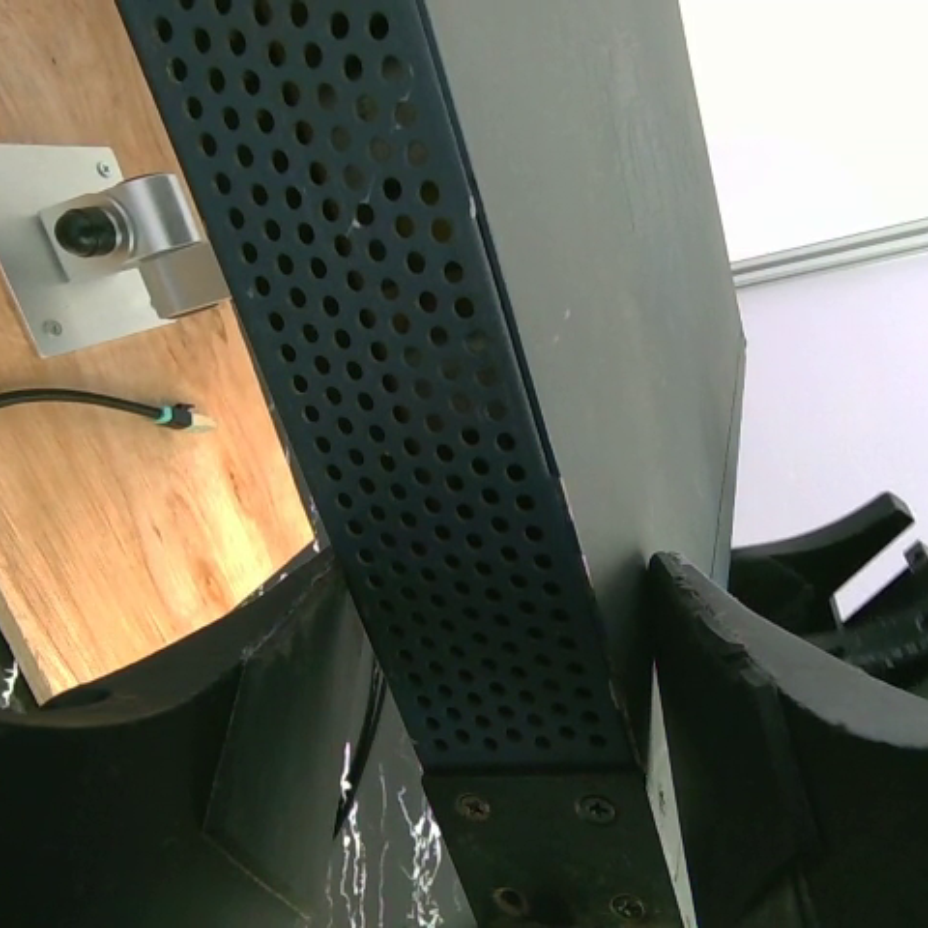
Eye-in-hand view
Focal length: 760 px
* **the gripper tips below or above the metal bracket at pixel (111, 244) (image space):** Below
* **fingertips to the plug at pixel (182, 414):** 0.342 m
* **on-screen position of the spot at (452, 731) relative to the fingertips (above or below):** Below
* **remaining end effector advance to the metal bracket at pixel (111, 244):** 0.230 m
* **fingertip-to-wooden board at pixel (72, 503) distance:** 0.308 m
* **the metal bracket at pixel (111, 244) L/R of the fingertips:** Left
